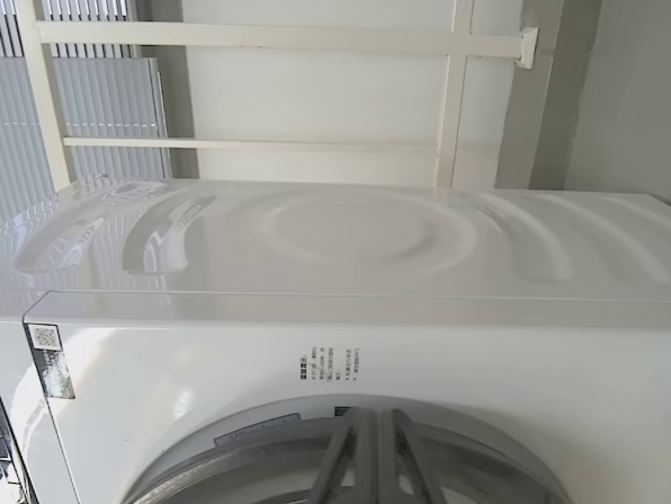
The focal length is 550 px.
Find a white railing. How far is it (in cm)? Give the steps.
Position in the image: (453, 42)
Edge pixels: (25, 58), (533, 58)
Apparent span = 533 - 25 = 508 px
Physical span ~ 88.3 cm
Depth = focal length * physical span / apparent span = 550 * 88.3 / 508 = 95.6 cm
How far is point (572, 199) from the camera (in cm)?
70.4
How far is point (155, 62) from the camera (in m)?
1.036
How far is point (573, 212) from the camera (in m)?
0.647
